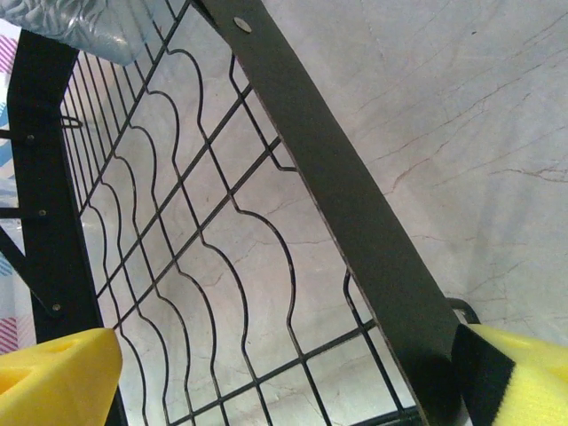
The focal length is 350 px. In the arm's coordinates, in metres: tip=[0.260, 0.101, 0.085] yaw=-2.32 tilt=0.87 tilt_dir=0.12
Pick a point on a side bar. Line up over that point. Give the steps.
Side bar: at (355, 204)
Spot straight below the gripper: (404, 302)
Gap right in the picture ≈ 0.009 m, ignoring height (the point only appears left of the landing spot because of the viewpoint)
Gap up in the picture ≈ 0.039 m
Picture right, in the arm's axes = (cos(yaw), sin(yaw)) = (cos(-2.32), sin(-2.32)) = (-0.681, -0.732)
Picture up, in the arm's axes = (-sin(yaw), cos(yaw)) = (0.732, -0.681)
Move = gap right * picture right + gap up * picture up = 0.009 * (-0.681, -0.732) + 0.039 * (0.732, -0.681) = (0.022, -0.033) m
Target = tip + move = (0.260, 0.101) + (0.022, -0.033) = (0.282, 0.068) m
Distance to move = sqrt(0.022^2 + (-0.033)^2) = 0.040 m
Already lined up (within 0.02 m)? 0.040 >= 0.02, so no
